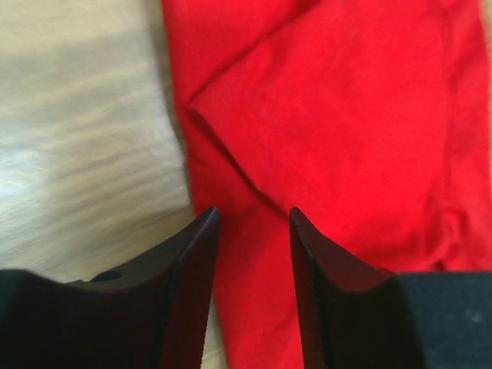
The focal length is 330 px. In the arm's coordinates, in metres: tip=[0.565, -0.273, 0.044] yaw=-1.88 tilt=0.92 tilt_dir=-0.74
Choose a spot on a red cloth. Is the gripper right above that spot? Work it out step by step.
Red cloth: pixel (332, 84)
Going straight down, the gripper lands at: (244, 210)
Offset right in the image ≈ 0.048 m
Offset up in the image ≈ 0.063 m
Image right, in the arm's axes = (cos(yaw), sin(yaw)) = (cos(-1.88), sin(-1.88)) = (-0.304, -0.953)
Image up, in the arm's axes = (-sin(yaw), cos(yaw)) = (0.953, -0.304)
Move = offset right · image right + offset up · image up = 0.048 · (-0.304, -0.953) + 0.063 · (0.953, -0.304) = (0.045, -0.065) m
Target = tip + move = (0.565, -0.273) + (0.045, -0.065) = (0.610, -0.338) m
Length of the move = √(0.045² + (-0.065)²) = 0.079 m
Lined up (within 0.02 m)? 0.079 ≥ 0.02, so no
